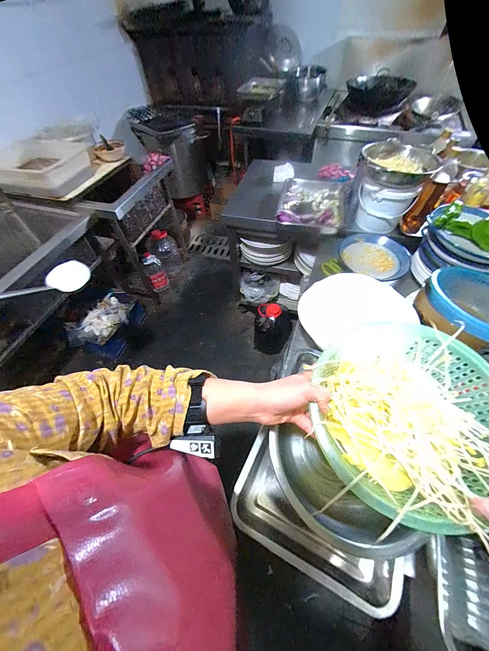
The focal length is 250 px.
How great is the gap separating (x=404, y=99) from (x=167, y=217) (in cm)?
203.3

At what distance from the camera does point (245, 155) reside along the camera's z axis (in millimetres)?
2179

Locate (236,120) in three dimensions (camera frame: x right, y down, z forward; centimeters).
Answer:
(-6.0, -159.8, 191.0)

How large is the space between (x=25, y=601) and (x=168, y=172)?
1795 millimetres

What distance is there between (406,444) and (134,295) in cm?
173.7

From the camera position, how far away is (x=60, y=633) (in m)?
0.126

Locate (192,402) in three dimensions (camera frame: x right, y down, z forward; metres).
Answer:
(-0.068, 0.101, 0.323)

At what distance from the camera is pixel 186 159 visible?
210.1 centimetres

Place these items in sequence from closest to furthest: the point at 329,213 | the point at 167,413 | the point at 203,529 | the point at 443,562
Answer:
the point at 203,529 < the point at 167,413 < the point at 443,562 < the point at 329,213

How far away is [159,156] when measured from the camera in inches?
58.18

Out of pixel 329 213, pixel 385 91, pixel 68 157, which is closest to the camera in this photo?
pixel 329 213

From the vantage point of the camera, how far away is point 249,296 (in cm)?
150.2

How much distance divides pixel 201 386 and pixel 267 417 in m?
0.098

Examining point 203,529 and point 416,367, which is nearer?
point 203,529

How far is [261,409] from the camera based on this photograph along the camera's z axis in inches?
12.88

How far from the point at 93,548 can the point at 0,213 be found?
1.688 meters

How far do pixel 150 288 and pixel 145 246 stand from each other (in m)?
0.314

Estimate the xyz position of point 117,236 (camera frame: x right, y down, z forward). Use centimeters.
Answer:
(-72.9, -51.2, 140.4)

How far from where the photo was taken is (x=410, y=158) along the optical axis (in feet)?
3.063

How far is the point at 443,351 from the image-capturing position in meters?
0.358

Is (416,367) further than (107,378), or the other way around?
(416,367)

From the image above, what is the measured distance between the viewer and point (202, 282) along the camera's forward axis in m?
1.845

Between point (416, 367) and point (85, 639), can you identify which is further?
point (416, 367)
